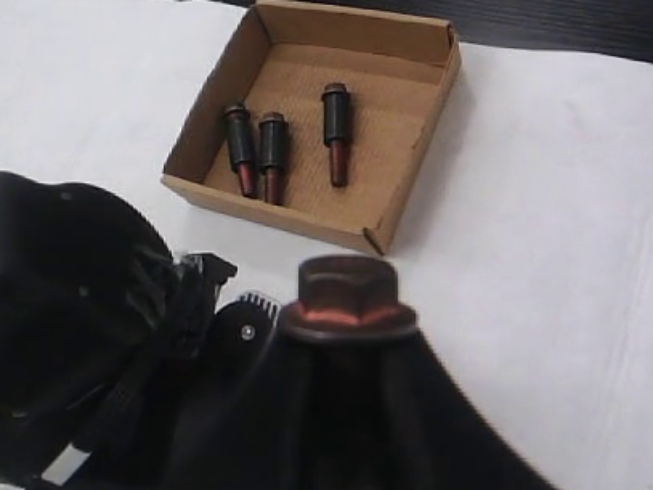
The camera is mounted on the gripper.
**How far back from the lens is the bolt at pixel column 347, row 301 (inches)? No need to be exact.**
Somewhere near 4 in.

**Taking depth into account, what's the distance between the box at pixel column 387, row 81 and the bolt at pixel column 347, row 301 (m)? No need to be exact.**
It's about 0.45 m.

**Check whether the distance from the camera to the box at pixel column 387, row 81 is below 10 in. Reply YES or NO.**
NO.

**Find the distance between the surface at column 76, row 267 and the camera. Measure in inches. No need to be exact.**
Depth: 9 in.

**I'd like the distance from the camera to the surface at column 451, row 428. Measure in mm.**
Close to 88 mm.

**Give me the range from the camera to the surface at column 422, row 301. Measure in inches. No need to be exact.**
About 18 in from the camera.

